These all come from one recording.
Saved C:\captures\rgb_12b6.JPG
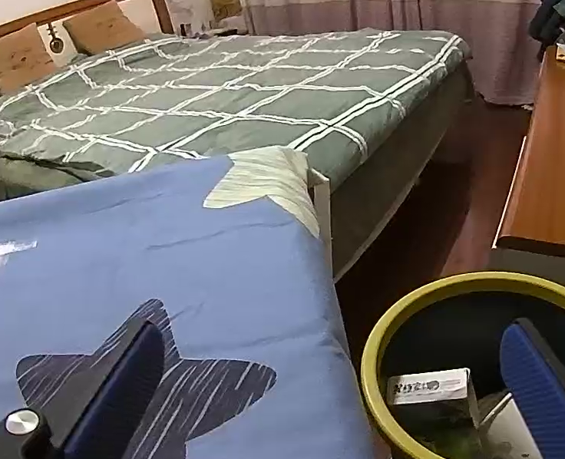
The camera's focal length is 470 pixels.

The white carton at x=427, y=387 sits 1.3 feet from the camera.
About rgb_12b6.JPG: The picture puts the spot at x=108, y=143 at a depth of 4.5 feet.
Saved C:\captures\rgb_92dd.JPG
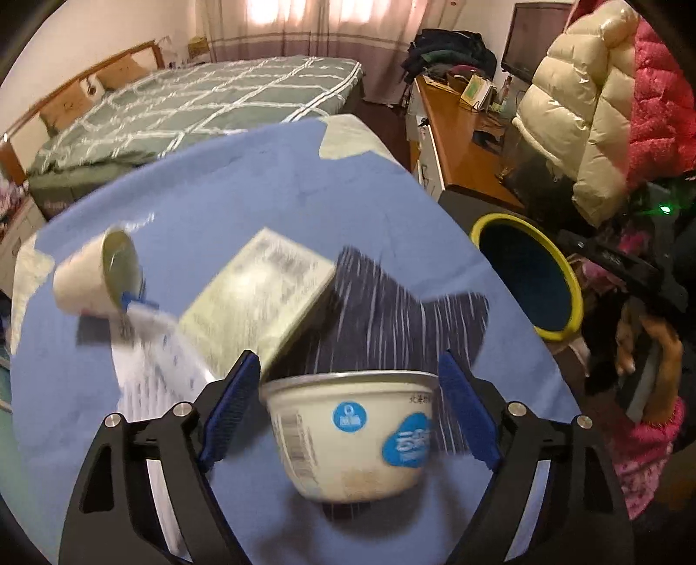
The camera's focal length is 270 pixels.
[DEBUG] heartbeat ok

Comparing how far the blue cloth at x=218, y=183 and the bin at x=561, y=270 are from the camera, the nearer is the blue cloth.
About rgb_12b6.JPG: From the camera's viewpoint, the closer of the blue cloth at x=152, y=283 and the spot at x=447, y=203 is the blue cloth at x=152, y=283.
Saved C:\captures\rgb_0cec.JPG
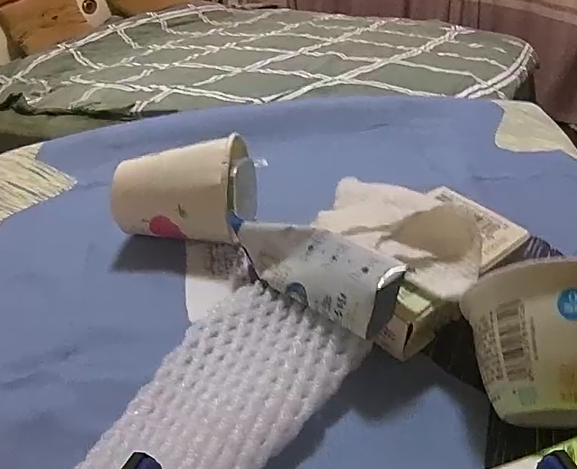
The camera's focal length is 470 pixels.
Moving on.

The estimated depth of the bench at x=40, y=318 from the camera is 0.9 feet.
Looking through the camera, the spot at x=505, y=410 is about 0.5 feet away.
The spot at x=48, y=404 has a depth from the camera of 0.7 feet.
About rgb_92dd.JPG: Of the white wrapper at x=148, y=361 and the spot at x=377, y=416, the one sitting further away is the white wrapper at x=148, y=361.
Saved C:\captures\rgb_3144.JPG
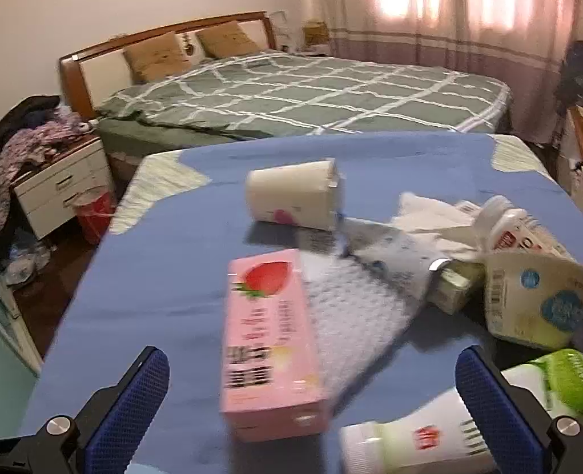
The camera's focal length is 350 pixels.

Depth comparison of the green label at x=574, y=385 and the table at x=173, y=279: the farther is the table.
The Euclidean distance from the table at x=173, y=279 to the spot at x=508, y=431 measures 1.0 feet.
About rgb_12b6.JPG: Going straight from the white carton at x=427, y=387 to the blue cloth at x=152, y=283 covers 0.9 feet.
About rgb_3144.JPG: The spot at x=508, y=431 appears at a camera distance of 0.2 feet.
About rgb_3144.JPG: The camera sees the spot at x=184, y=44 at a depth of 7.5 feet.
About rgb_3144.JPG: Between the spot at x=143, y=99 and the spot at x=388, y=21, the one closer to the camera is the spot at x=143, y=99.
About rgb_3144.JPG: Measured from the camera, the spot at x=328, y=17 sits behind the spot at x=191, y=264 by 9.1 feet.
